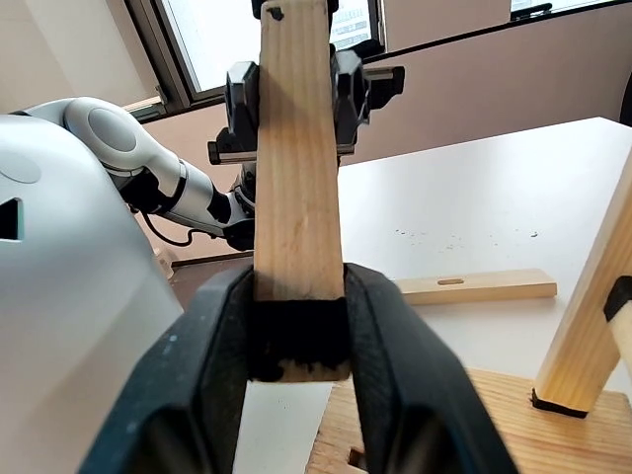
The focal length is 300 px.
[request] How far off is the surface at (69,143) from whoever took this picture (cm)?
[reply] Roughly 25.6 centimetres.
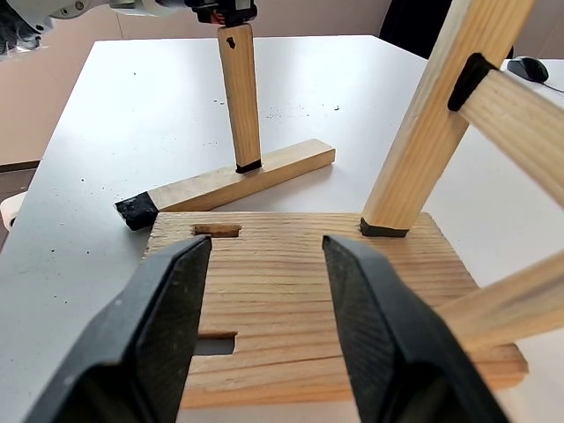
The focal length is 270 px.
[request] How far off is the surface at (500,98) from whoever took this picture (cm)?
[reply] Roughly 12.8 centimetres.
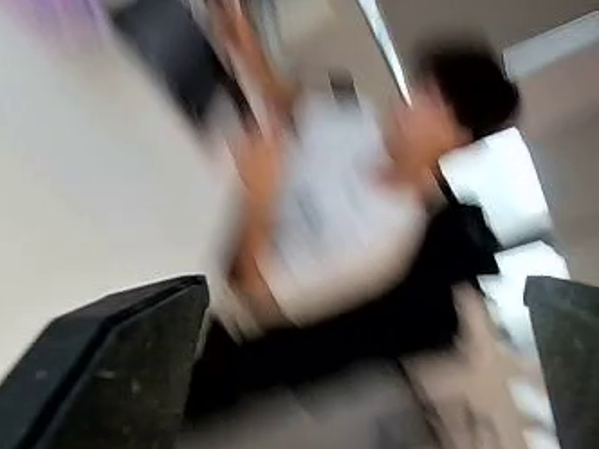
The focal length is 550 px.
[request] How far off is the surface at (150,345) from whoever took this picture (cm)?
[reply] Roughly 8.6 centimetres.
